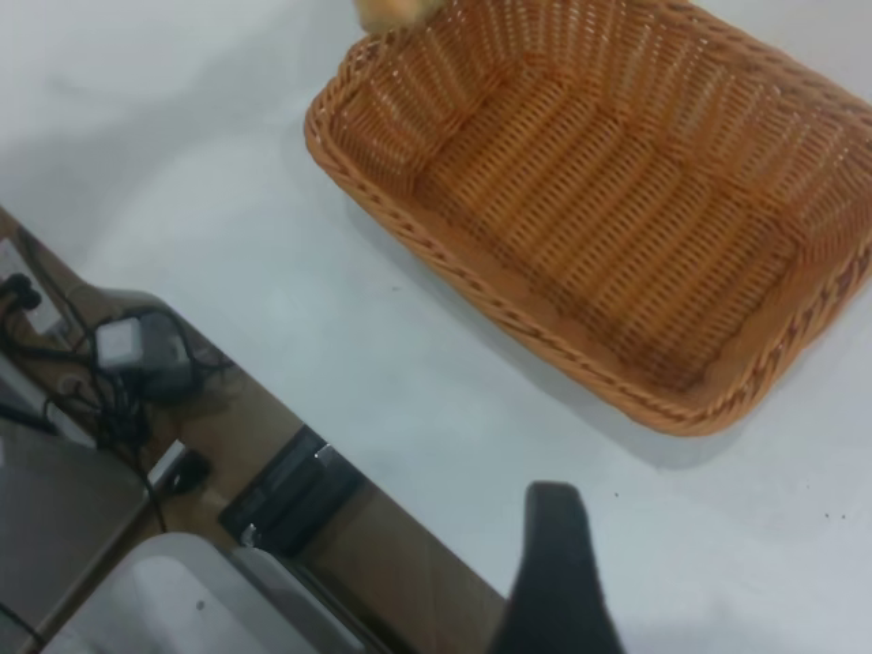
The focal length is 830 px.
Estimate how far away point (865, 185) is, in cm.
43.0
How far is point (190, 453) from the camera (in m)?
1.455
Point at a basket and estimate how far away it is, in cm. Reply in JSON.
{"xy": [636, 184], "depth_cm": 51.2}
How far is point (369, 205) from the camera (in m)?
0.450
